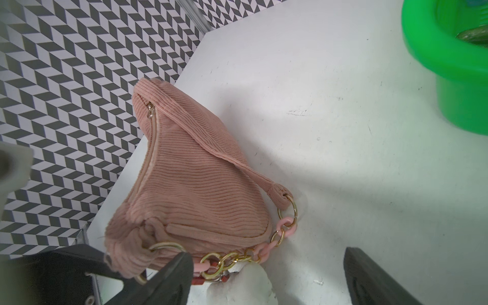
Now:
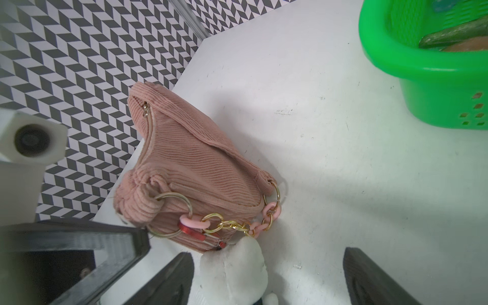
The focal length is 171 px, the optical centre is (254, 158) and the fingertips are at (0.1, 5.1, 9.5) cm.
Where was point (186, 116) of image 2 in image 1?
[193, 121]
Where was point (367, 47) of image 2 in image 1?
[412, 42]
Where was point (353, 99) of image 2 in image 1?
[376, 100]
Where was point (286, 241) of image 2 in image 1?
[304, 254]
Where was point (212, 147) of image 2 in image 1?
[219, 159]
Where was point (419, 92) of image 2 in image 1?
[460, 94]
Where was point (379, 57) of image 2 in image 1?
[426, 54]
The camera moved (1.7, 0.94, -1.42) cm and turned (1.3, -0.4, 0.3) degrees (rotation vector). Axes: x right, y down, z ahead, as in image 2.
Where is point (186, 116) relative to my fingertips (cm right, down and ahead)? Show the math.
Same point in image 1: (193, 121)
Lens distortion: small
Corrected for the turn = (193, 121) rotated by (-1.3, 0.4, -0.3) degrees = (194, 125)
Shift in y = 125 - 116 = 9 px, too small to triangulate
Depth by eye ~ 19.0 cm
Right of the camera ~ -7.6 cm
Down from the camera ~ -4.4 cm
Offset = (right, down, depth) - fingertips = (-7.6, -4.4, 19.0) - (0.1, 5.1, 9.5) = (-7.7, -9.5, 9.5) cm
Is that point where the fingertips would close? no
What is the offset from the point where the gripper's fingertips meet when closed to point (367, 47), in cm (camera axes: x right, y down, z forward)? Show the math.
Same point in image 1: (412, 42)
Lens distortion: small
Corrected for the turn = (412, 42) rotated by (-1.3, 0.4, -0.3) degrees = (411, 46)
Shift in x = 411 - 367 = 44 px
Pixels from centre = 411 - 254 = 157 px
Depth = (focal length * move right - pixels from centre * move ahead) / shift = (171 * 1.7 - 157 * (-1.42)) / 44 = (290.7 - (-222.94)) / 44 = 513.64 / 44 = 11.7 cm
Right of the camera ~ 7.7 cm
Down from the camera ~ -7.1 cm
Offset = (right, down, depth) - fingertips = (7.7, -7.1, 11.7) - (0.1, 5.1, 9.5) = (7.6, -12.2, 2.2) cm
Is that point where the fingertips would close? no
